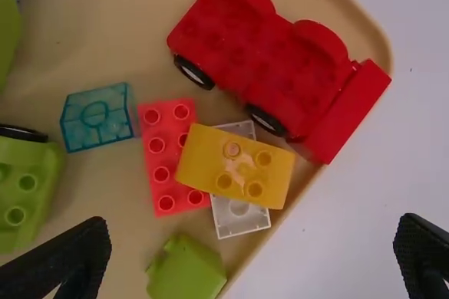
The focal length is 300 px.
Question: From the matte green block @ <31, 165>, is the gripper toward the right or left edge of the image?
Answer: Right

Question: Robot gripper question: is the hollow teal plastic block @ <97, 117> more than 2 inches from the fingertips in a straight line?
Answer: Yes

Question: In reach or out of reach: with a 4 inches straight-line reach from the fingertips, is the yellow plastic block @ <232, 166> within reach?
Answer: Yes

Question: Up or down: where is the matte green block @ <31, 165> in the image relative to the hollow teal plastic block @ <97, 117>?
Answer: Down

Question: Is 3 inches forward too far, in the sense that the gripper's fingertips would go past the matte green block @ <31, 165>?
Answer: Yes

